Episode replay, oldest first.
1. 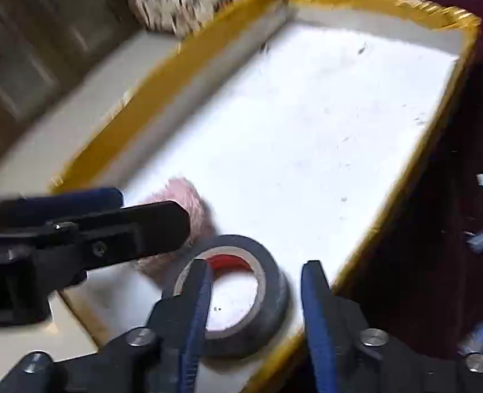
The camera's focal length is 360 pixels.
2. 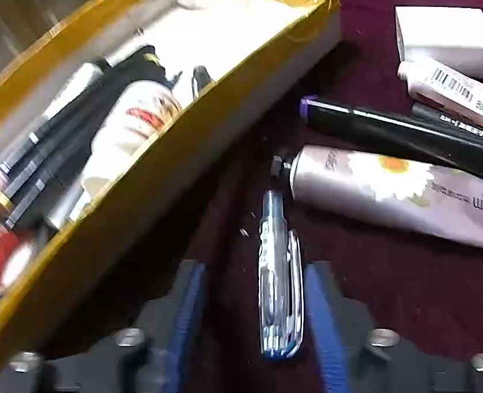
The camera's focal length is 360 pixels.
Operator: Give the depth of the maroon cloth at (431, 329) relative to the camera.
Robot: It's roughly 4.2in from the lens.
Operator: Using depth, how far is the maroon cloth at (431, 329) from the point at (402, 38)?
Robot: roughly 5.6in
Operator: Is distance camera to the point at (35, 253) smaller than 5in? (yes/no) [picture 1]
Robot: Yes
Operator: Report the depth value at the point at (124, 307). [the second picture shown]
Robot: 5.7in, roughly.
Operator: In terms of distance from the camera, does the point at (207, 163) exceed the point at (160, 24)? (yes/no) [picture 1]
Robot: No
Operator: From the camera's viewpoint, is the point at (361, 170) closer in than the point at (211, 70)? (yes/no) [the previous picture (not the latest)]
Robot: Yes
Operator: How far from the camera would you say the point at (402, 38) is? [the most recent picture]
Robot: Estimated at 6.3in.
